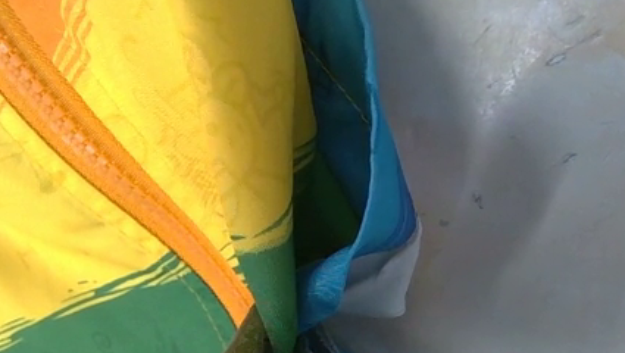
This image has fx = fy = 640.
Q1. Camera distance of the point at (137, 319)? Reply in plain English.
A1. It's about 6.9 inches away.

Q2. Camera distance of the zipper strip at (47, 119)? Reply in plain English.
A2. It's about 6.5 inches away.

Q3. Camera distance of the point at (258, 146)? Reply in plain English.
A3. It's about 4.7 inches away.

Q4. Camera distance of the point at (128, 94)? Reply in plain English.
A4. It's about 5.8 inches away.

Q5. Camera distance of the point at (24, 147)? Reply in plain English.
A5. It's about 6.9 inches away.

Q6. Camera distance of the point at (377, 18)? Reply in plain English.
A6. It's about 4.9 inches away.

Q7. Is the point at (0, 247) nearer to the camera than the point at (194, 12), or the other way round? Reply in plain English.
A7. The point at (194, 12) sits closer.

